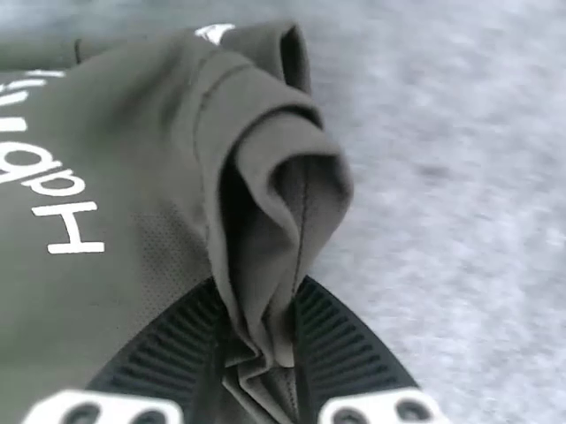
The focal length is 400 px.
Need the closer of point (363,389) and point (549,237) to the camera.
Point (363,389)
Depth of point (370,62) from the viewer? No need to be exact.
Approximately 0.12 m
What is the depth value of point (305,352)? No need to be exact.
Approximately 0.09 m
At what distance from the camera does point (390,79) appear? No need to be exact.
Approximately 0.12 m
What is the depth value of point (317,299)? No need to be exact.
Approximately 0.11 m
